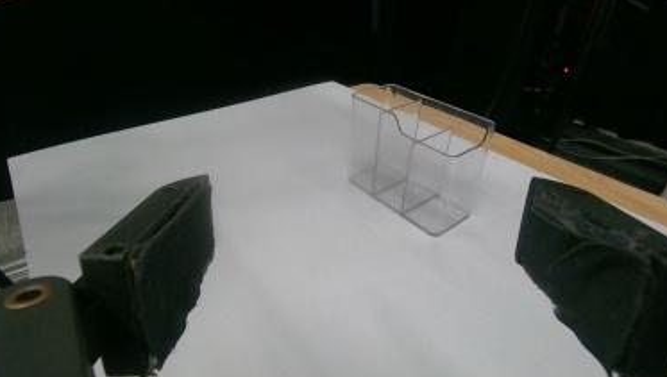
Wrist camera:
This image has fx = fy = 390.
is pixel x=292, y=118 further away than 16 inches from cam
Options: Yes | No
Yes
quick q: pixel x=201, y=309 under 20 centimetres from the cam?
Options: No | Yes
No
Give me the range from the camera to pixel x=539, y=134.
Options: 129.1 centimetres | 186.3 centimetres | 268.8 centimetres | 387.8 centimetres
186.3 centimetres
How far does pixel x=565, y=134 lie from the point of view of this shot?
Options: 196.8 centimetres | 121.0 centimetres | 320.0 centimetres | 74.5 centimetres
196.8 centimetres
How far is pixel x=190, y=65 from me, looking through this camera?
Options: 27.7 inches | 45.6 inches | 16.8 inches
45.6 inches
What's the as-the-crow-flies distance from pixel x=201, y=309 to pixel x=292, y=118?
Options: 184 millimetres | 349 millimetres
349 millimetres
